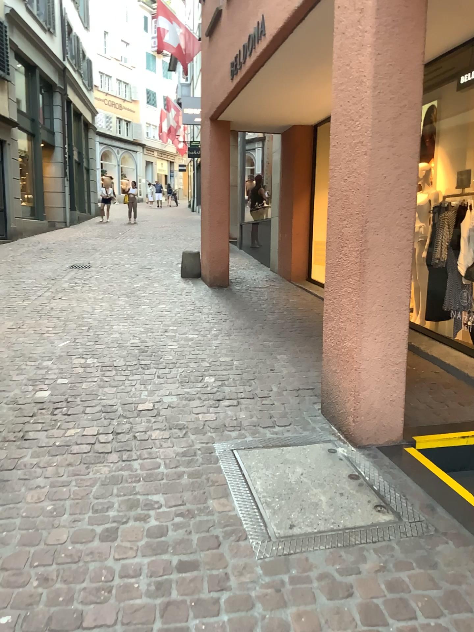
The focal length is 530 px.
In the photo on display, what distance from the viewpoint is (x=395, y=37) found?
257 centimetres

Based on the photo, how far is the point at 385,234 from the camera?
2.72 metres

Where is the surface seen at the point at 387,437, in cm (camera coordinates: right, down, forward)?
(83, 70, 288)

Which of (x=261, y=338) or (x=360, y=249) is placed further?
(x=261, y=338)

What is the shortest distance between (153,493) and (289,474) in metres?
0.66

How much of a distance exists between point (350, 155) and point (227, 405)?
5.51ft

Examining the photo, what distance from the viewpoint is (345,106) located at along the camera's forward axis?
272 centimetres

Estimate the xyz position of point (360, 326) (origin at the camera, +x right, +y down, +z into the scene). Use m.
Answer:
(0.66, 0.09, 2.81)

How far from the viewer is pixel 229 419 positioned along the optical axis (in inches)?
124

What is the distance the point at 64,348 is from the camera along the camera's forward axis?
14.7ft

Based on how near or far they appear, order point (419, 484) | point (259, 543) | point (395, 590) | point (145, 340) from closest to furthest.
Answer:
point (395, 590) → point (259, 543) → point (419, 484) → point (145, 340)

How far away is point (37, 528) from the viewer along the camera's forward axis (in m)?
2.11

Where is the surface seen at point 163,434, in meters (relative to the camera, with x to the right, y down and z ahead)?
(-0.41, 0.70, 2.95)

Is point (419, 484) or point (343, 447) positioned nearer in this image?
point (419, 484)

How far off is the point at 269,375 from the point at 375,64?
7.12 ft

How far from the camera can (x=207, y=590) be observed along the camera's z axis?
1.79m

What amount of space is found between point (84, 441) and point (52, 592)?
3.68ft

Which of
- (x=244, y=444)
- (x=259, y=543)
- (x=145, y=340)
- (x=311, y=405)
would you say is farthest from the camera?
(x=145, y=340)

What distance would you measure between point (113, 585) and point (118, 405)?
1.61m

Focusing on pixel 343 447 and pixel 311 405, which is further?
pixel 311 405

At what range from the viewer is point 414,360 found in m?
4.28

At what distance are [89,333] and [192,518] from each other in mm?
3023

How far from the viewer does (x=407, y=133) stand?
2.66 meters
